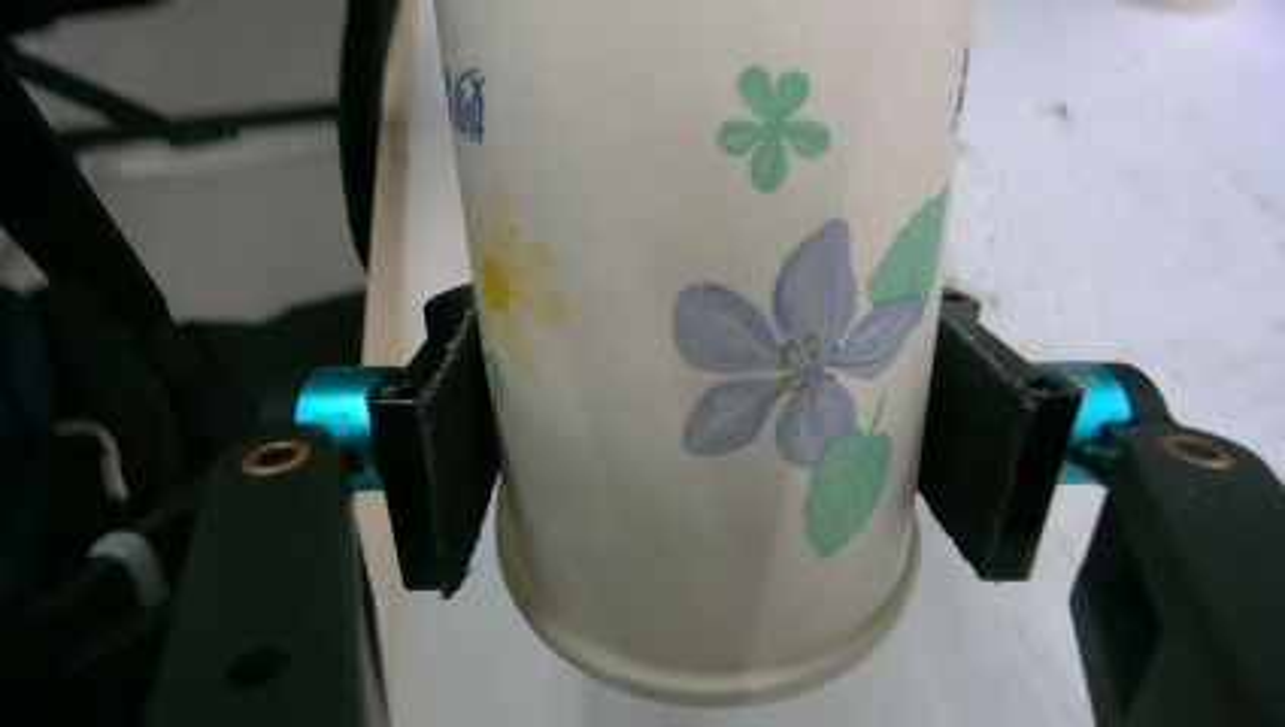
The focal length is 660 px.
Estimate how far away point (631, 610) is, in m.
0.081
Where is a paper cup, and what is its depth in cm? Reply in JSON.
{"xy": [707, 143], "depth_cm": 6.0}
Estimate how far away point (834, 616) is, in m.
0.083
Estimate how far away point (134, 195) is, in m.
1.261
